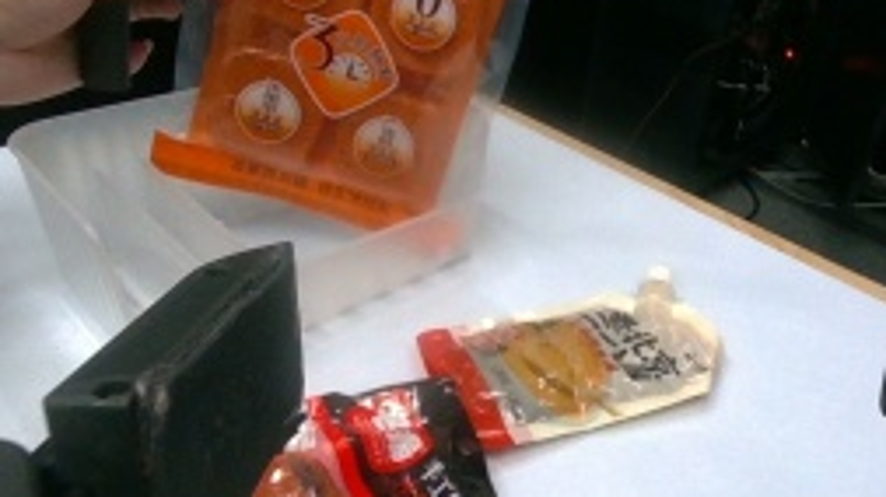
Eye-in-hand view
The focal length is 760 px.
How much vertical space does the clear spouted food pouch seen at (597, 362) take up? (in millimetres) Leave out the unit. 20
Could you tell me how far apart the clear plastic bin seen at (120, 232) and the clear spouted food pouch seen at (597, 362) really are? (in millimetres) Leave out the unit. 287
